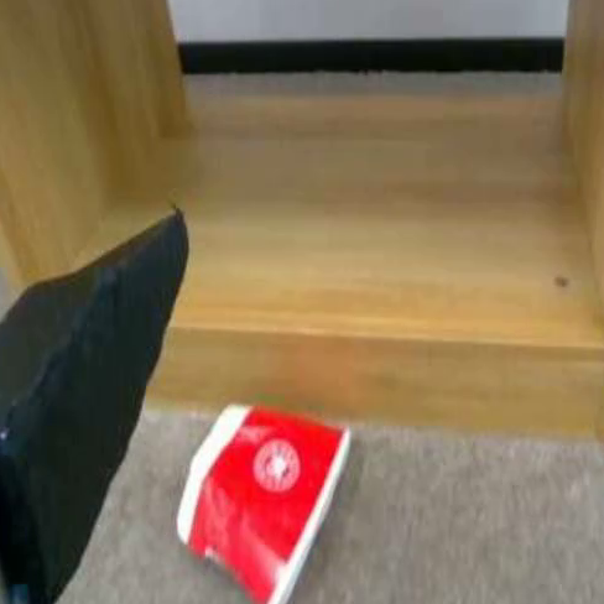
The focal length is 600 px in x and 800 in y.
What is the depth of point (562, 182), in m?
0.716
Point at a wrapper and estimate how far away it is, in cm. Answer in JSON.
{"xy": [265, 498], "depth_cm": 50.7}
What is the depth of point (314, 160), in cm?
77.9
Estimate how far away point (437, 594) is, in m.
0.509
